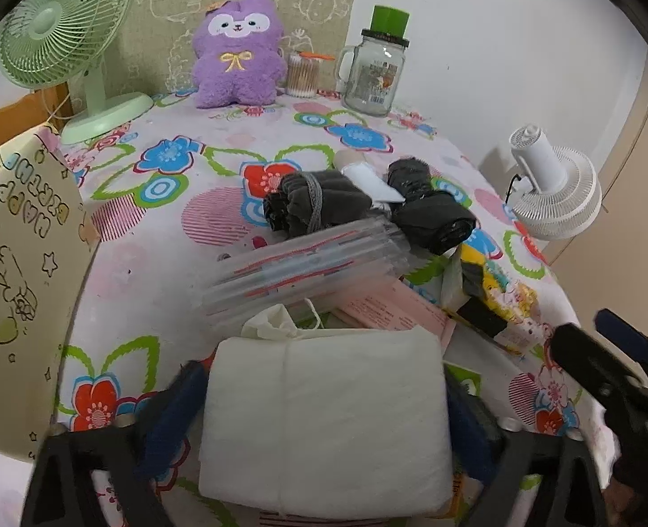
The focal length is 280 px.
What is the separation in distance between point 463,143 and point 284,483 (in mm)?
743

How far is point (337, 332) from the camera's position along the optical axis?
3.95 inches

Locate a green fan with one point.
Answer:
(65, 40)

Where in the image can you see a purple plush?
[236, 53]

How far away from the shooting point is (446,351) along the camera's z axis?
0.139 metres

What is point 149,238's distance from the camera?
15.6 cm

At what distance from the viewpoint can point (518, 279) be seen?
0.196m

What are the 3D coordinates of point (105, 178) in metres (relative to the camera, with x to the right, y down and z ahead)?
(-0.208, -0.088, 0.194)

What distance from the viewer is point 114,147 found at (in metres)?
0.235

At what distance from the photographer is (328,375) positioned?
0.279ft

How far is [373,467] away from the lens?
6.5 cm

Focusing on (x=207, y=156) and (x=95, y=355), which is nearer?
(x=95, y=355)

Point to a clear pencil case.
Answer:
(302, 264)

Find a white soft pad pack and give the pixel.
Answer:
[325,420]

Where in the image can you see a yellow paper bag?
[3, 278]

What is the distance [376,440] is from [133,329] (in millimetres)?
127

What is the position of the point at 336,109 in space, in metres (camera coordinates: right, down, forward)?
(0.020, -0.233, 0.371)

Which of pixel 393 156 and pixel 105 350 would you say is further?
pixel 393 156

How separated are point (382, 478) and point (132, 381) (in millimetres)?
116

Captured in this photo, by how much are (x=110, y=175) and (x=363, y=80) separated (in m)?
0.351

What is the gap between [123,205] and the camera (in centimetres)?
17.3
